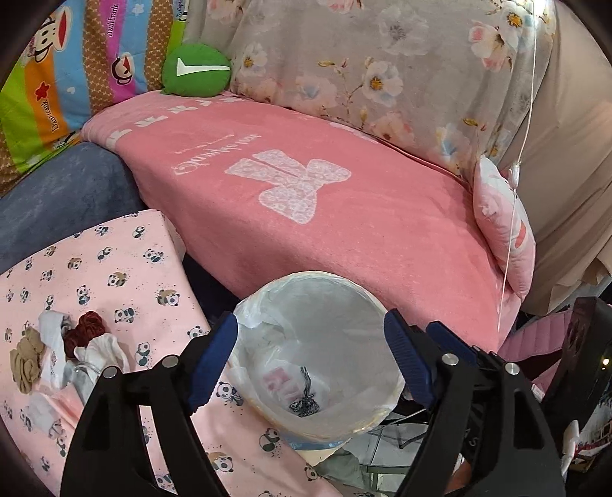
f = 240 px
What's the camera's distance to the floral cover at pixel [363, 65]? 0.635 metres
whats closer to the camera the pink pillow at pixel [505, 229] or the round trash bin at pixel [373, 302] The round trash bin
Which is nearer to the camera, would you say: the pink-and-white scrap at pixel [279, 379] or the green round cushion at pixel [197, 69]? The pink-and-white scrap
Measure how much further back the pink blanket at pixel [306, 214] is relative to the point at [404, 342]. 0.322 metres
Estimate how far from the lens the point at [470, 314] is. 0.359 metres
I want to know how far the dark knitted scrap at pixel [304, 405] is from the camera. 0.398 metres
For this image, is the point at [256, 318] less than 0.49 metres away from the camera? Yes
Need the farther of the point at [295, 98] and the point at [503, 171] from the camera. The point at [295, 98]
